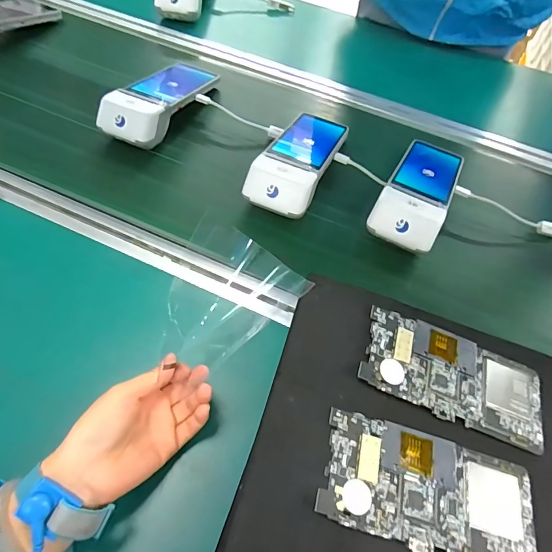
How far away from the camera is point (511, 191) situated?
0.81 m

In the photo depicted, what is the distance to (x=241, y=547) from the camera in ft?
0.82

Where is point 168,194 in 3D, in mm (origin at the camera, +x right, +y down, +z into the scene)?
(-153, -117, 568)

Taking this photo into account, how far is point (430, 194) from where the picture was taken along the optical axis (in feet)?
1.68

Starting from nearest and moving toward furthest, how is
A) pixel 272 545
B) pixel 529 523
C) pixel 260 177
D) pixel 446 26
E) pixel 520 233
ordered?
pixel 272 545 < pixel 529 523 < pixel 260 177 < pixel 520 233 < pixel 446 26

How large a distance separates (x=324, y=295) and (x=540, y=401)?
0.20 m

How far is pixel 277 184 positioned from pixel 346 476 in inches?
12.85

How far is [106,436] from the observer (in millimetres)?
296

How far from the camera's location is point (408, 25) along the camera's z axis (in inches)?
34.87

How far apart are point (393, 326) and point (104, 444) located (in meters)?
0.25

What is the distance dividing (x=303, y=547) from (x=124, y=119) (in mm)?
517

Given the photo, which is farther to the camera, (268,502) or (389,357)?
(389,357)

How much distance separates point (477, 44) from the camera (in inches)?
35.90

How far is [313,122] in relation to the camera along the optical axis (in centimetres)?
60.6

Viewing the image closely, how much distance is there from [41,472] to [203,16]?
3.045 ft

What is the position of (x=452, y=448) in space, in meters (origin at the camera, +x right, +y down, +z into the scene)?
(0.131, 0.128, 0.294)

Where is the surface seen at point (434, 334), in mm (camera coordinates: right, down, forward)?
(137, 50, 344)

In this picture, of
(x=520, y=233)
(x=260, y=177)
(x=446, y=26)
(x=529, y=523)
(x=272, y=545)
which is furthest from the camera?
(x=446, y=26)

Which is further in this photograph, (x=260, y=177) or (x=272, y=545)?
(x=260, y=177)

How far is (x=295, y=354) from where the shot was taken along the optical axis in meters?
0.33

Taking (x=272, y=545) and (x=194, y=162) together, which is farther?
(x=194, y=162)

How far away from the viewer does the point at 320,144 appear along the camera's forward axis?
561mm

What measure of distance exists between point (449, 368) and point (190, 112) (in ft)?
1.70
